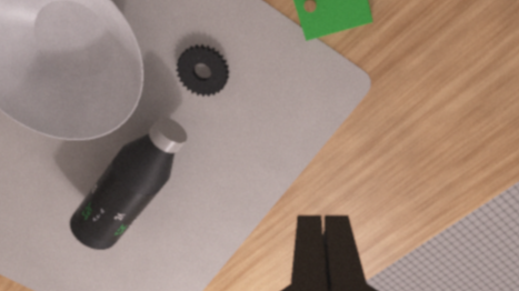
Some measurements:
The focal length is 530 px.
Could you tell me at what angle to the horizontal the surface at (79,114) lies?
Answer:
about 46°
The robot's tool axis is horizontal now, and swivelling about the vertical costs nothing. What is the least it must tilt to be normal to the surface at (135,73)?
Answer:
about 40°
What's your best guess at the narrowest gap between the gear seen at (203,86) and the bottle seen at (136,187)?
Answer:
about 3 cm
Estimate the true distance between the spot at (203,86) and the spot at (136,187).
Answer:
about 11 cm
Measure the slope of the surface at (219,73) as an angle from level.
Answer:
about 1°
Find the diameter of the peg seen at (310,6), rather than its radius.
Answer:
about 1 cm
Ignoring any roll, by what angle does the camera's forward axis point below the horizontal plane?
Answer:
about 59°
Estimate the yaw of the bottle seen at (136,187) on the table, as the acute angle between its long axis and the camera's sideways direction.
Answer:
about 53°
